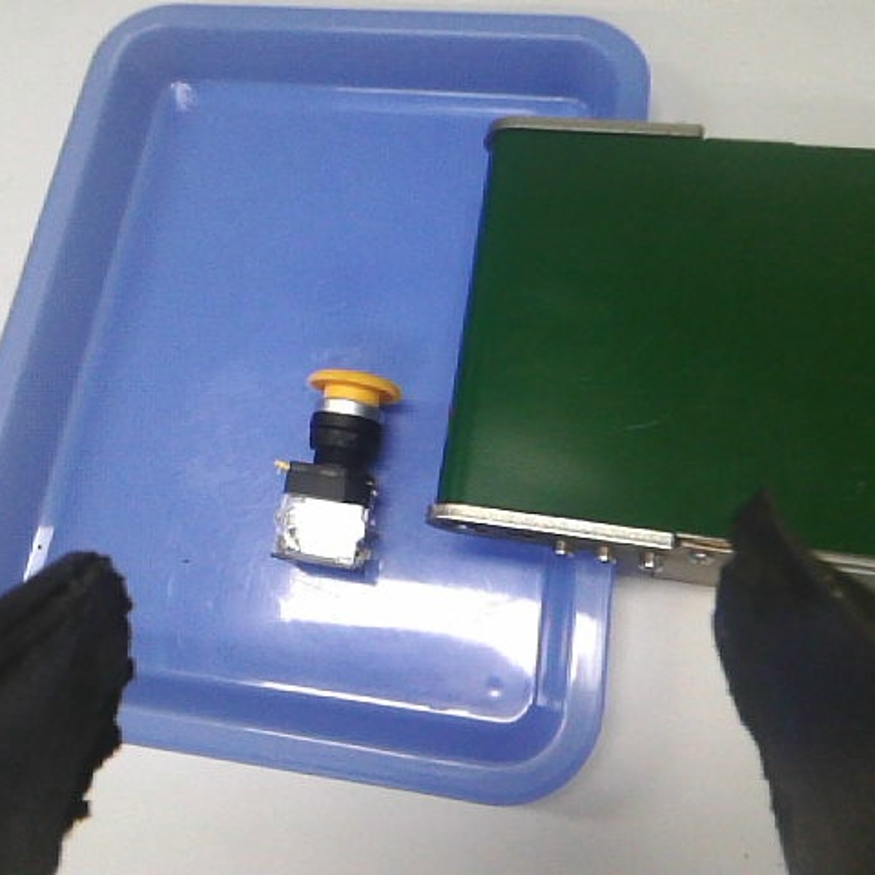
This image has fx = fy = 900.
Locate the blue tray seen at (x=93, y=365) first; is the button seen at (x=332, y=471) on its left or right side in the image?
right
Does forward motion of 0.5 m put the gripper's fingertips on the far side of the point level with the blue tray seen at (x=93, y=365)? (yes/no)
Yes
